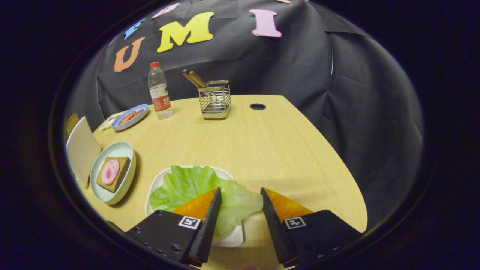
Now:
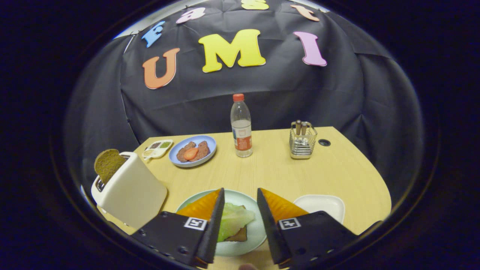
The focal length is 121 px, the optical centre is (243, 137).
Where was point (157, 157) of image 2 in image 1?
[108, 127]
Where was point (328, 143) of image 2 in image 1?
[263, 107]
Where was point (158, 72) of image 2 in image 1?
[124, 58]
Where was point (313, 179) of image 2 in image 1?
[209, 140]
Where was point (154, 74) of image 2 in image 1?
[122, 59]
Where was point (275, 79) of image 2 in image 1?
[218, 50]
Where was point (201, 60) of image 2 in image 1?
[158, 43]
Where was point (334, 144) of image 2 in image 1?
[270, 109]
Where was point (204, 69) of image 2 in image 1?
[158, 50]
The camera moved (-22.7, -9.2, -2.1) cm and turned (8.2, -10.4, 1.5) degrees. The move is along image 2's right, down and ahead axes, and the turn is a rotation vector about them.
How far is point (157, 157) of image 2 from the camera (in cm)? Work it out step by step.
In image 1: (108, 127)
Lens distortion: too large to triangulate
Estimated depth ≈ 44.2 cm
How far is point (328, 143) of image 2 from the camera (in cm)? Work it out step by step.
In image 1: (263, 107)
Lens distortion: too large to triangulate
Estimated depth ≈ 42.4 cm
